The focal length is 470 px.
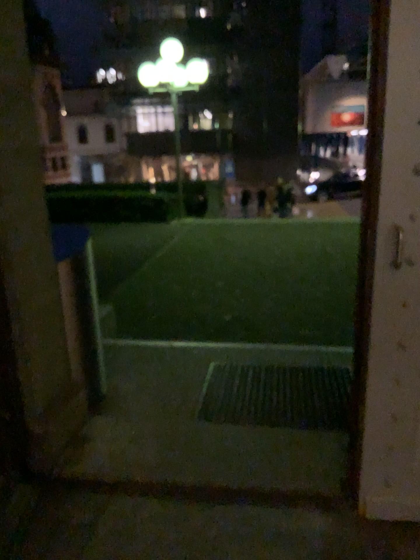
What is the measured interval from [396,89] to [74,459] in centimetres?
209

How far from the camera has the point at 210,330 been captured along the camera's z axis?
488 centimetres

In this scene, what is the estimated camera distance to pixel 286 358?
3.37 m

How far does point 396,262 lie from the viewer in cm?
161

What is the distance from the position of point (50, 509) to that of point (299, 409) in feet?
4.48

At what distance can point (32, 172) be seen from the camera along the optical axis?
6.84ft

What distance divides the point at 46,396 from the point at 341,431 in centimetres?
151

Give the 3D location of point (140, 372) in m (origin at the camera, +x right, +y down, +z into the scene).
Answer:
(-0.47, 0.67, 3.25)

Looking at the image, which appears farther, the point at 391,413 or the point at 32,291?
the point at 32,291

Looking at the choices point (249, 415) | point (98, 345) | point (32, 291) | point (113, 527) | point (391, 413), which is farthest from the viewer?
point (98, 345)

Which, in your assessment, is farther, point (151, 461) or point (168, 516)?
point (151, 461)

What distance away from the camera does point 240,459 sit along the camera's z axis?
226cm

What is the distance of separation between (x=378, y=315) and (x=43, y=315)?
4.97 feet

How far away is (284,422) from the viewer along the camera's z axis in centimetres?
255

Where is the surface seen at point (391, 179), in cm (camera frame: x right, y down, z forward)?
(60, -31, 157)

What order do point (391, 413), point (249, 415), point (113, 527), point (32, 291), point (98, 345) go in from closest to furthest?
point (391, 413)
point (113, 527)
point (32, 291)
point (249, 415)
point (98, 345)

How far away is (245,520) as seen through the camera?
1.92 metres

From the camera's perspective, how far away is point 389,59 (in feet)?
4.92

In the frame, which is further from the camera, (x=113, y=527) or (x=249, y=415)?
(x=249, y=415)

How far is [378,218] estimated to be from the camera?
64.6 inches

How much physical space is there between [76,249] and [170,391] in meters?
1.07

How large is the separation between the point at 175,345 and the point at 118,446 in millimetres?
1437

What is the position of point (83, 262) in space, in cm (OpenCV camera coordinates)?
(-69, -6, 260)
